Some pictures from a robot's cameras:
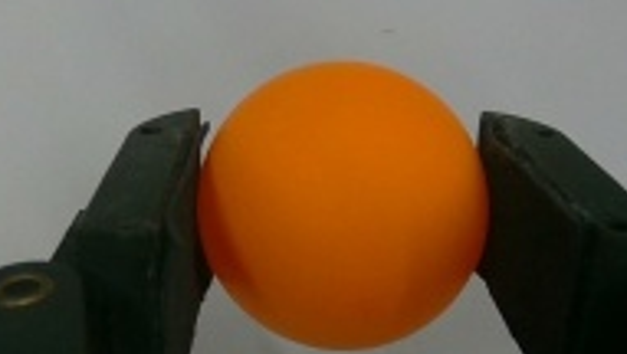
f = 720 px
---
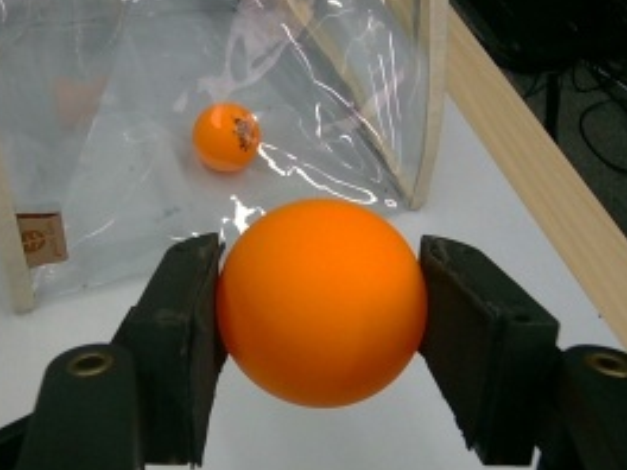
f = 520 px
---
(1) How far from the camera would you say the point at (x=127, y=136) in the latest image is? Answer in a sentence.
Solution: The point at (x=127, y=136) in the latest image sits about 31.0 cm away.
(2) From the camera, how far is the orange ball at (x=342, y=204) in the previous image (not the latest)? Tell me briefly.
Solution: Approximately 7.5 cm.
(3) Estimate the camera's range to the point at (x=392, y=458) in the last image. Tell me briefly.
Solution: Roughly 26.3 cm.
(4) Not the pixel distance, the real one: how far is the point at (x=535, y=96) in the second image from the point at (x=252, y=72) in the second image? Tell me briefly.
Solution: About 140.9 cm apart.
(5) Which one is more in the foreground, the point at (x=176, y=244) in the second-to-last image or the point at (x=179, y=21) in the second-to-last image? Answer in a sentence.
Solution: It looks like the point at (x=176, y=244) in the second-to-last image is nearer.
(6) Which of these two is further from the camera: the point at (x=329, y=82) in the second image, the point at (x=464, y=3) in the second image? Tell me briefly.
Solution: Looks like the point at (x=464, y=3) in the second image.
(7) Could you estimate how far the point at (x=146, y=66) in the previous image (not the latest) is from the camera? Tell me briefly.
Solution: 17.4 cm.
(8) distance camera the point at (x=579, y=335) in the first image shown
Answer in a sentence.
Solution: The point at (x=579, y=335) in the first image shown sits about 7.1 cm away.
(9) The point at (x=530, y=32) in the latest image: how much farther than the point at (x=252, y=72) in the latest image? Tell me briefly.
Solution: Close to 117.5 cm.
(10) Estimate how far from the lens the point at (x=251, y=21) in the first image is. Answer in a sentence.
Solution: Its depth is about 18.4 cm.
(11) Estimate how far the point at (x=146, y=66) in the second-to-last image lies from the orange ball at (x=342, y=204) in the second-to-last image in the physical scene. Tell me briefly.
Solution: 11.3 cm or so.
